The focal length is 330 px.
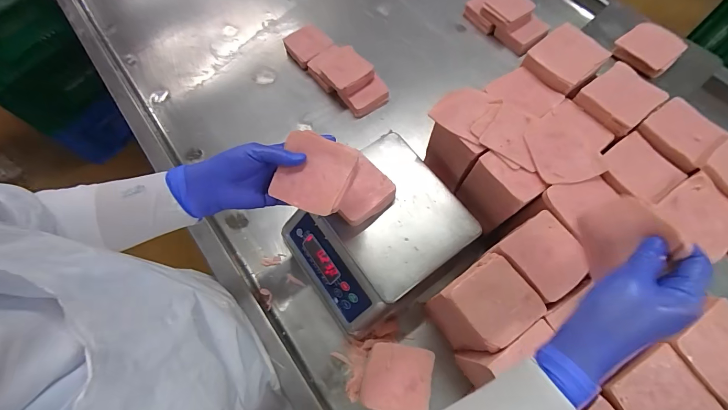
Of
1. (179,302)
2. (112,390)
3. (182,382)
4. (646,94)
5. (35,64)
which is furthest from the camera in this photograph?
(35,64)

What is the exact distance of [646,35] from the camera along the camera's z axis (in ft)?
1.94

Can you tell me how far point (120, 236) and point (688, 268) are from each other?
22.09 inches

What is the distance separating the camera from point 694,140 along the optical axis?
0.46 meters

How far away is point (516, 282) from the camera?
409 millimetres

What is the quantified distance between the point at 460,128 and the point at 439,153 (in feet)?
0.23

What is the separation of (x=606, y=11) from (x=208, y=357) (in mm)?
872

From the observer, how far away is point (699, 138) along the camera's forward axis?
46.1cm

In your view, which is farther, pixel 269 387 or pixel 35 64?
pixel 35 64

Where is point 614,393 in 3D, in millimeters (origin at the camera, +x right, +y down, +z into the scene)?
(270, 203, 361)

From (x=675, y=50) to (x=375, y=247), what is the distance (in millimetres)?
636

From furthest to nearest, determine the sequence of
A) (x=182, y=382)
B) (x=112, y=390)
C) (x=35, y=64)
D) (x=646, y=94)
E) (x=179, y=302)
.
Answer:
1. (x=35, y=64)
2. (x=646, y=94)
3. (x=179, y=302)
4. (x=182, y=382)
5. (x=112, y=390)

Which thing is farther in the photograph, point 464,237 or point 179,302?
point 464,237

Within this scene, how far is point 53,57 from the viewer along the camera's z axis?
1243 mm

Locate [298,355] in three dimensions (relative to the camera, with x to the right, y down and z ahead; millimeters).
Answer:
(-106, 245, 544)

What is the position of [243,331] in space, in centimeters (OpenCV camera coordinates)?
(-14.7, 15.3, 40.8)

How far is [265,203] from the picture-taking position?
428mm

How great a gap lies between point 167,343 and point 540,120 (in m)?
0.53

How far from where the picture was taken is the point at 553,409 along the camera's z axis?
0.847 ft

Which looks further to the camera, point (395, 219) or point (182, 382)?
point (395, 219)

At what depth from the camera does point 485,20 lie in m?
0.81

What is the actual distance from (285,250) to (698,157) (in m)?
0.64

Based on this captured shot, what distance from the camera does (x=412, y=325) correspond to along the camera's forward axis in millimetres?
571
